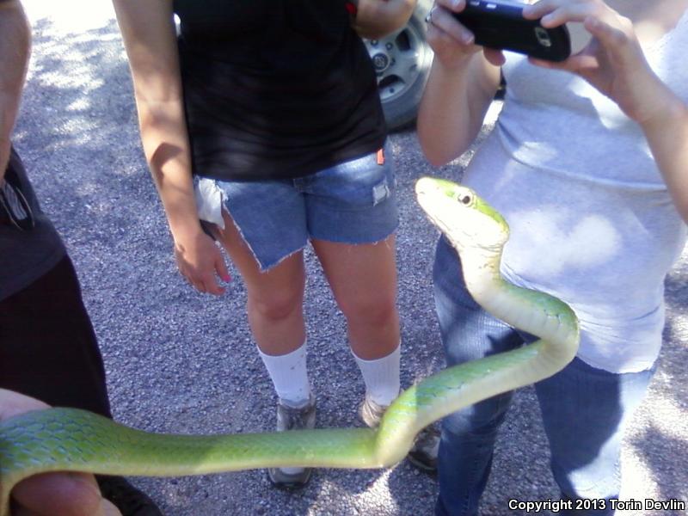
Query: Quick one: is the hiking shoe at 292,424 under 0.1 metres wide?
(A) No
(B) Yes
Result: B
Query: the white sock at 289,376 how wide
(A) 0.07 metres
(B) 0.13 metres
Result: A
Query: The denim shorts — real length?
(A) 0.36 metres
(B) 0.21 metres
Result: A
Query: Estimate how far from the lens the denim shorts is.
(A) 0.98 metres
(B) 1.88 metres
Result: B
Query: What distance separates the hiking shoe at 292,424 from the camera?
(A) 4.38 metres
(B) 2.22 metres
Result: B
